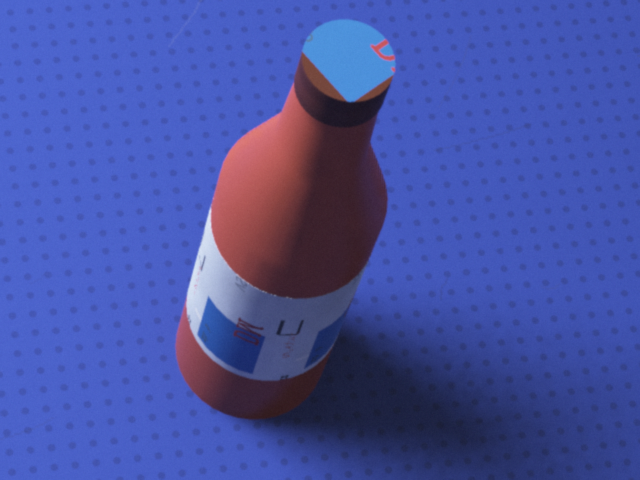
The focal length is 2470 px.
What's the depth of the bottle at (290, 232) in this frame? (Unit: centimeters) Approx. 83.7 centimetres.
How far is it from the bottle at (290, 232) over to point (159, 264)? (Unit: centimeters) Approx. 16.7 centimetres.
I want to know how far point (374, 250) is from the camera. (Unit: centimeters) Approx. 101.3 centimetres.
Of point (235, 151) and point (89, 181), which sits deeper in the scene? Point (89, 181).
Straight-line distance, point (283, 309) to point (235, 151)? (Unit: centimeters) Approx. 6.2 centimetres.
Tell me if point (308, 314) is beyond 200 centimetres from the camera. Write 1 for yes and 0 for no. 0
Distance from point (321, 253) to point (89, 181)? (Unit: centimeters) Approx. 18.9 centimetres.
